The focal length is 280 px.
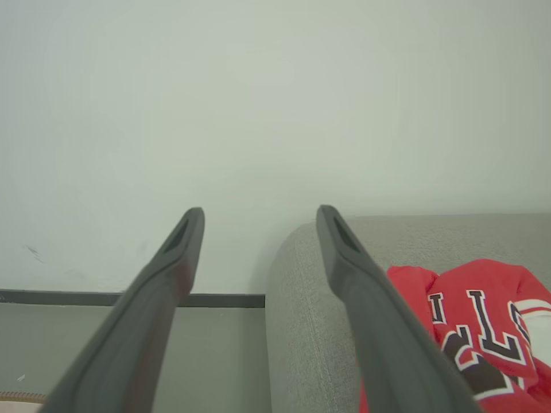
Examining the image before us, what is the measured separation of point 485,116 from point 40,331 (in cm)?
96.2

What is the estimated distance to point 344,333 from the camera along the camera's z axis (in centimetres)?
27.9

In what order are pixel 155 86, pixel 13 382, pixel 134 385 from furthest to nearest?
pixel 13 382
pixel 155 86
pixel 134 385

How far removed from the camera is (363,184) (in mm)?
518

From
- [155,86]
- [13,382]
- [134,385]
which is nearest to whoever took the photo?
[134,385]

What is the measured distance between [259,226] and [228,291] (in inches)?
7.84

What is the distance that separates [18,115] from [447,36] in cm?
66.8

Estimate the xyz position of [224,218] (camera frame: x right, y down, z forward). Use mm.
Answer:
(-99, 22, 545)

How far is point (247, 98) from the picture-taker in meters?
0.432

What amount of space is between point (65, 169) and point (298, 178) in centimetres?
42.3

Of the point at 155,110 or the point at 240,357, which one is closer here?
the point at 155,110

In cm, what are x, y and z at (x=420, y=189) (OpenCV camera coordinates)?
(25.4, -3.0, 52.7)

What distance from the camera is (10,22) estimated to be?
0.351m

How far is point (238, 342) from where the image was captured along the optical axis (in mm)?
611

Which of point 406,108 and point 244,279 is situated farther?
point 244,279

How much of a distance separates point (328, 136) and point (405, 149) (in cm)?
13.0

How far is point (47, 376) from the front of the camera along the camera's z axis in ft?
1.648

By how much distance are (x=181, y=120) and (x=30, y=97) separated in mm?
248

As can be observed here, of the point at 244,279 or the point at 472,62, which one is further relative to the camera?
the point at 244,279

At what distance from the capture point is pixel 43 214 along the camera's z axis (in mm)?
523

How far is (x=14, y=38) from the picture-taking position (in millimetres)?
363

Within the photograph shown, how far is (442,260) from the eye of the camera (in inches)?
13.87

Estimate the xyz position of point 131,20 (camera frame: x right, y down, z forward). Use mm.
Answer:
(-197, -258, 366)
